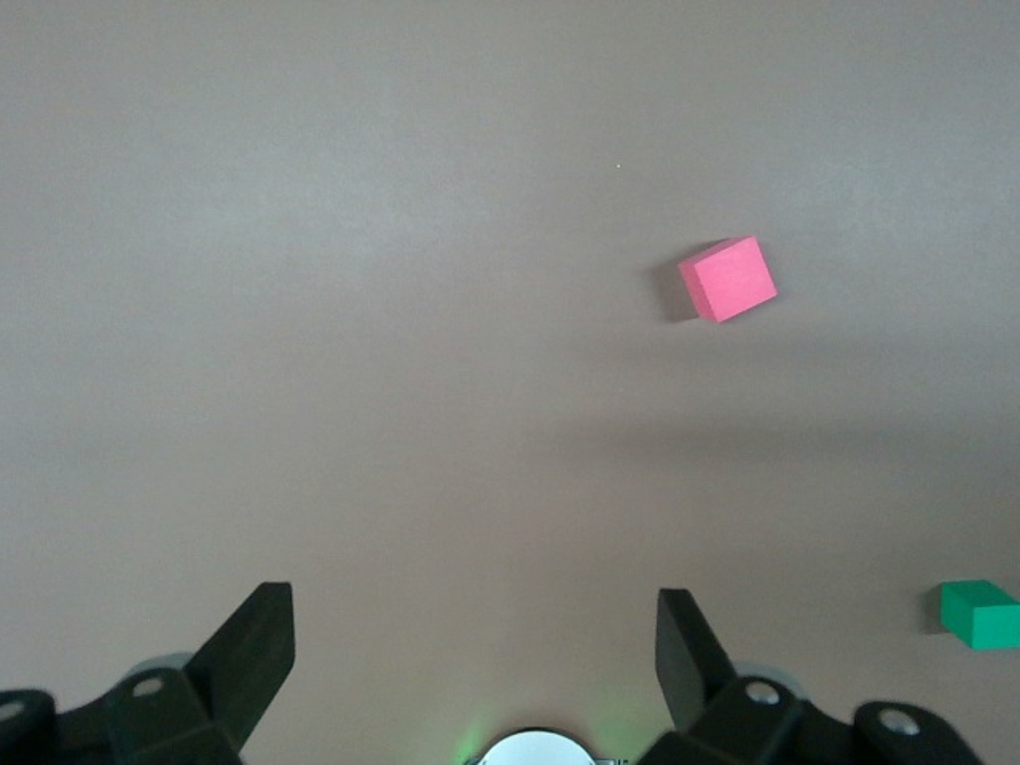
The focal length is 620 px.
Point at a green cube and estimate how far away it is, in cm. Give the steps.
Pixel: (979, 612)
Opposite edges: (980, 580), (980, 649)
Span in pixels = 649 - 580 = 69 px
Real span ≈ 7.2 cm
Distance from the camera = focal length · real span / span in pixels = 620 · 7.2 / 69 = 64.7 cm
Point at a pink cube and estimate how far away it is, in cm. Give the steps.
Pixel: (727, 278)
Opposite edges: (713, 248), (743, 311)
Span in pixels = √((743 - 713)² + (311 - 248)²) = 70 px
Real span ≈ 6.4 cm
Distance from the camera = focal length · real span / span in pixels = 620 · 6.4 / 70 = 56.7 cm
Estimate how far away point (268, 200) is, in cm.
61.1
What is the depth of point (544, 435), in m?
0.654
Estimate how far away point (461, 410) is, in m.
0.650
